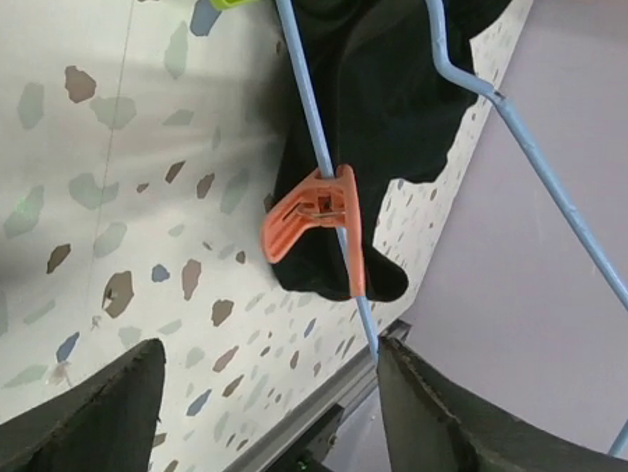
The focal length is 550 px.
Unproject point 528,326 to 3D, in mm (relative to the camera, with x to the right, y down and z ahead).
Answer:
(253, 107, 642)

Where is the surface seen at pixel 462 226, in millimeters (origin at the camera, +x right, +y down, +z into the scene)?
(178, -10, 659)

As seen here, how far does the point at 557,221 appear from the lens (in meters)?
0.607

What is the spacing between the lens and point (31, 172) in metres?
0.141

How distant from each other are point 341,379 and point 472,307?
223mm

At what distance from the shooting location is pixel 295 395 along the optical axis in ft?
1.379

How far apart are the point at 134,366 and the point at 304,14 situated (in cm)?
13.8

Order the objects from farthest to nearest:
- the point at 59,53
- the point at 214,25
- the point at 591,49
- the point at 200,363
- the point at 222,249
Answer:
the point at 591,49 > the point at 200,363 > the point at 222,249 > the point at 214,25 > the point at 59,53

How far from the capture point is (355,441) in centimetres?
73.0

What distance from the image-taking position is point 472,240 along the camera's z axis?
2.152ft

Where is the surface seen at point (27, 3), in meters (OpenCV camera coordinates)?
(-0.065, -0.053, 0.123)

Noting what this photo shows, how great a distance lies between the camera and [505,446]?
0.076 meters

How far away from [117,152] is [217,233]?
7.3 centimetres

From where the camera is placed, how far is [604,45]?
0.558 m

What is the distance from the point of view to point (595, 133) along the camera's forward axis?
0.576m

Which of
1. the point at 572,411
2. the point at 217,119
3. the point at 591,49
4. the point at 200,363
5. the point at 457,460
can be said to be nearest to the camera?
the point at 457,460

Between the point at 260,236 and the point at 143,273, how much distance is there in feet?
0.254

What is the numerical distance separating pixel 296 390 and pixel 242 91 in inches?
10.84

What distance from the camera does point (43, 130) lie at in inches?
5.49

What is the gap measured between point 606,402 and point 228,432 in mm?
483

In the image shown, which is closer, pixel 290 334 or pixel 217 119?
pixel 217 119

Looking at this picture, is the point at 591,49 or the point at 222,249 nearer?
the point at 222,249

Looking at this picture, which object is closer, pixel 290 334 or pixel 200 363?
pixel 200 363
